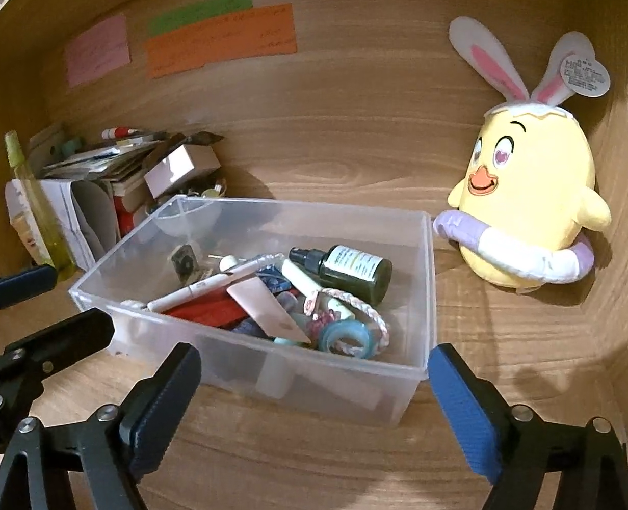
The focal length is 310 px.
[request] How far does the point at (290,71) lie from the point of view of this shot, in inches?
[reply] 12.6in
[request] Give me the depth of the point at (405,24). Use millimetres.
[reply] 262mm
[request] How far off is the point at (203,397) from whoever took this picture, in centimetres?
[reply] 20.6cm
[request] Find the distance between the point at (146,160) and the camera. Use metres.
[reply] 0.315m
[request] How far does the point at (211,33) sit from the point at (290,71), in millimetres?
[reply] 114mm
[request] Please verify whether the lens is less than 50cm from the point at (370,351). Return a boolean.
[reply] True
